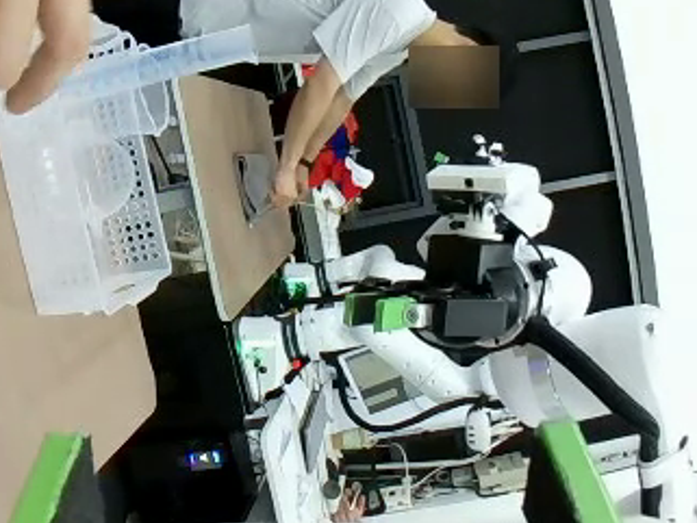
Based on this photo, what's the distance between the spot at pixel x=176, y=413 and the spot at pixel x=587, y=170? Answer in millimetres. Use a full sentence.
The distance of the spot at pixel x=176, y=413 from the spot at pixel x=587, y=170 is about 3345 mm.
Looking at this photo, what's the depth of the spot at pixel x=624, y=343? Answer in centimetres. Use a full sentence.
The spot at pixel x=624, y=343 has a depth from the camera of 68.7 cm.
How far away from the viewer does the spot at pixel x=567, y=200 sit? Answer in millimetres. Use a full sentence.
The camera sees the spot at pixel x=567, y=200 at a depth of 4616 mm.
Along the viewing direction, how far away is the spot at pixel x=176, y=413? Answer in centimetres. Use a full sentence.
From where the picture was taken, the spot at pixel x=176, y=413 is about 198.1 cm away.
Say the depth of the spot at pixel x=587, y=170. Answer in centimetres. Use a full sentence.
Seen from the camera, the spot at pixel x=587, y=170 lies at a depth of 458.0 cm.
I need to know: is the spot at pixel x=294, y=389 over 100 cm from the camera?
yes
